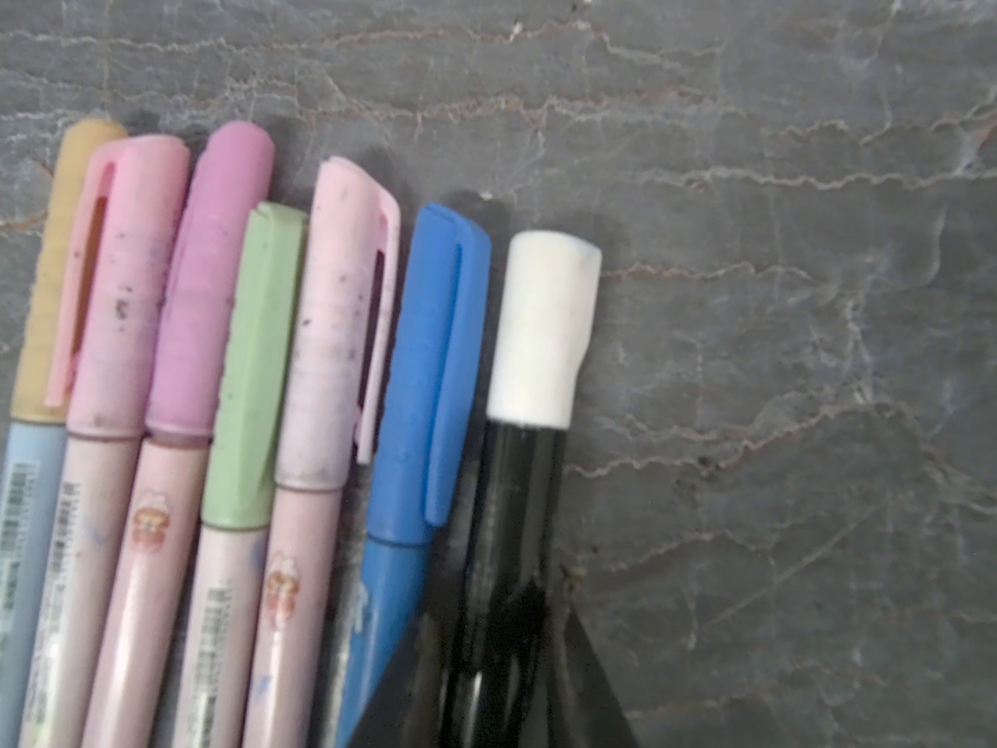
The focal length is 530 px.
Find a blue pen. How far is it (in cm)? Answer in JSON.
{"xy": [436, 355], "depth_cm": 9.3}
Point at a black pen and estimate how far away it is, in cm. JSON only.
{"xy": [551, 283], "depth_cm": 9.2}
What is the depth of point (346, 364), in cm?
9.6
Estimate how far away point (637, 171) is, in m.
0.10
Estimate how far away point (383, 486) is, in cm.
9.2
